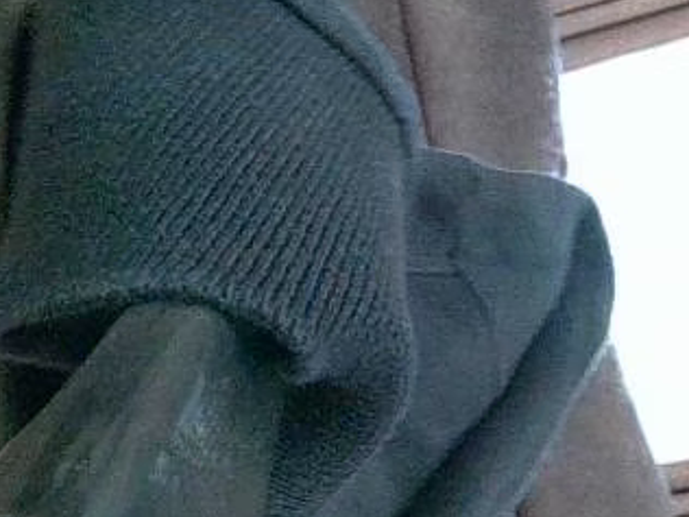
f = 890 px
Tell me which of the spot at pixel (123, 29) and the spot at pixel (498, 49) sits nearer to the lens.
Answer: The spot at pixel (123, 29)
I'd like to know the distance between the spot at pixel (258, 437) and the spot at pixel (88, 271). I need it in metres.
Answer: 0.023 m
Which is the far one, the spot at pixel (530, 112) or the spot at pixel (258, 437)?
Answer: The spot at pixel (530, 112)
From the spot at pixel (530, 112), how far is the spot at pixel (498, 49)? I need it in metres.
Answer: 0.082 m
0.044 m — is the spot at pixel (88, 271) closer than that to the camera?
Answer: Nope
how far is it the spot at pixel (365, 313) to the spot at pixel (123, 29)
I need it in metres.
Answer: 0.049 m
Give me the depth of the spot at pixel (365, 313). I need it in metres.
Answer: 0.096 m
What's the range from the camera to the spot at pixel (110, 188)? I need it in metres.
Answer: 0.093 m
